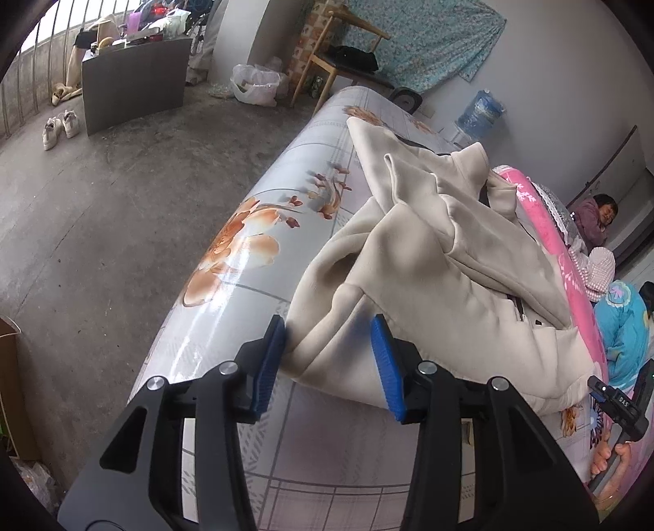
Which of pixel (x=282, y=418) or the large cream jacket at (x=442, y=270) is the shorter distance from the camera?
pixel (x=282, y=418)
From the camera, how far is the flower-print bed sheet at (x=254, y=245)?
6.3 inches
